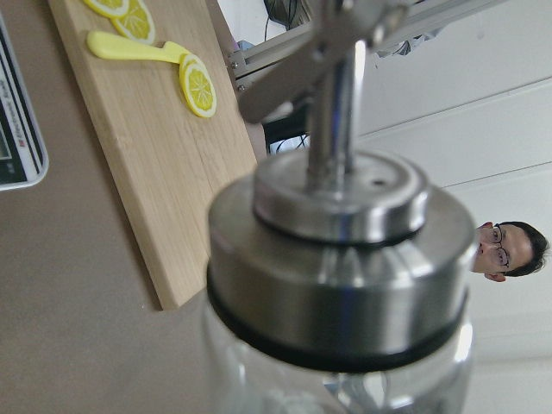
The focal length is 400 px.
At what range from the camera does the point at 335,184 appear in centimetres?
21.5

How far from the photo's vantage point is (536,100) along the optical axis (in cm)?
200.6

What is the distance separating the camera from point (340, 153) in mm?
207

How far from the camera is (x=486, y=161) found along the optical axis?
84.98 inches

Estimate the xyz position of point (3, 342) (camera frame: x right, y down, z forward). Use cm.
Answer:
(-15.2, 7.6, 22.1)

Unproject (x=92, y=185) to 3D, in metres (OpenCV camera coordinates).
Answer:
(-0.139, -0.015, 0.302)

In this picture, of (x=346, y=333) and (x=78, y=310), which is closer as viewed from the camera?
(x=346, y=333)

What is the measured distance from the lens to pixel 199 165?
40.7cm

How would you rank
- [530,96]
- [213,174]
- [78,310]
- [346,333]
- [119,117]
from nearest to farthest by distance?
1. [346,333]
2. [78,310]
3. [119,117]
4. [213,174]
5. [530,96]

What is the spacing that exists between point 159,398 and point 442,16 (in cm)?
47.3

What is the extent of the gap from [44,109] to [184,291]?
0.577 feet

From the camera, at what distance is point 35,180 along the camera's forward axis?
9.38 inches

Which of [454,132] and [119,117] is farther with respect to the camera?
[454,132]

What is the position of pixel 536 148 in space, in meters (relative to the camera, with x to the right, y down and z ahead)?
(1.340, -0.295, 2.058)

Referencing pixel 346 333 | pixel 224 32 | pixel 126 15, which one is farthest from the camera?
pixel 224 32

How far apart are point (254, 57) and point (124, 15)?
0.224 m

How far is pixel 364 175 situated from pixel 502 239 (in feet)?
4.461

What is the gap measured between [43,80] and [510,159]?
231.1cm

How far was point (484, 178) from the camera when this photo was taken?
2.182 metres

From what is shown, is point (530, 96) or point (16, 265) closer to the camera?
point (16, 265)

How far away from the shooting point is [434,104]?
7.165 feet

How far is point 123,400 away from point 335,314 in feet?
0.613

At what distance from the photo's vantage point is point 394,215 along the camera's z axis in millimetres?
210
